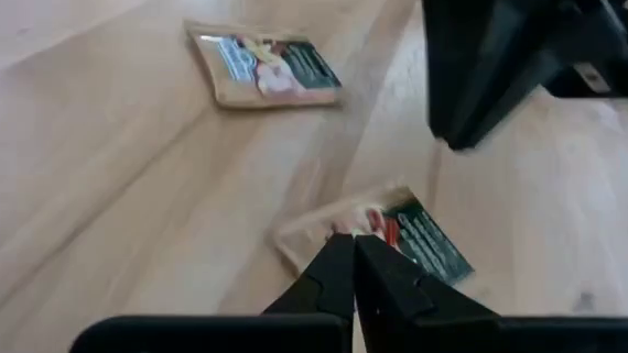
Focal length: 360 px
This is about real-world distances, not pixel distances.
Calculate the distance from the spot at (423, 284) to the spot at (79, 196). No need to be exact. Say it as you would aloud.
Answer:
eleven centimetres
In three-dimensional space, how far apart are the spot at (250, 87) and the spot at (310, 202)? No need to be exact. Say it as you would aloud.
Answer:
seven centimetres
Which is nearer to us in this shot, the spot at (79, 196) or the spot at (38, 34)?
Answer:
the spot at (79, 196)
How far away from the viewer does the spot at (310, 202) sit? No need to be exact. Say it as you would aloud.
Answer:
fifteen centimetres
Looking at this photo, what's the depth of the spot at (423, 284)? No need to be exact. Say it as you would aloud.
Answer:
seven centimetres
What depth would a depth sensor at the camera report for the spot at (248, 192)? No need to be exact. Say it as you would aloud.
Answer:
fifteen centimetres
How far into the scene is the spot at (250, 87), counting from the camera? No need to be exact. Say it as you would aloud.
Answer:
eighteen centimetres
For the log: distance between the spot at (38, 34) and the spot at (434, 179)? No need to be exact. Say it as you would aloud.
Answer:
twenty centimetres
